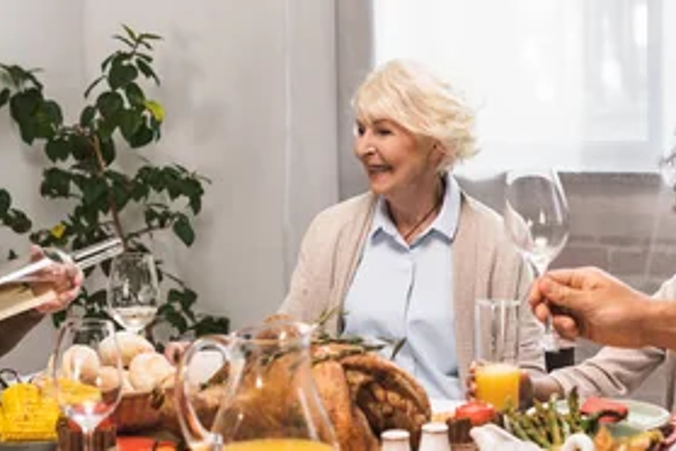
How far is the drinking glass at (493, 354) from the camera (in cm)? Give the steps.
Edge pixels: (503, 299), (498, 410)
Real size: about 16.2 cm
Size in the image = sqrt((503 - 498)^2 + (410 - 299)^2) = 111 px
Focal length: about 1700 px
Depth = focal length * real size / size in the image = 1700 * 16.2 / 111 = 248.1 cm
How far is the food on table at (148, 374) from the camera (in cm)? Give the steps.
Edge pixels: (127, 370), (175, 370)
Real size: about 6.9 cm
Size in the image = 175 - 127 = 48 px
Depth = focal length * real size / size in the image = 1700 * 6.9 / 48 = 244.4 cm
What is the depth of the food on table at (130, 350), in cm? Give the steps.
Edge pixels: (100, 358), (147, 339)
Real size: about 7.4 cm
Size in the image = sqrt((147 - 100)^2 + (358 - 339)^2) = 51 px
Depth = focal length * real size / size in the image = 1700 * 7.4 / 51 = 246.7 cm
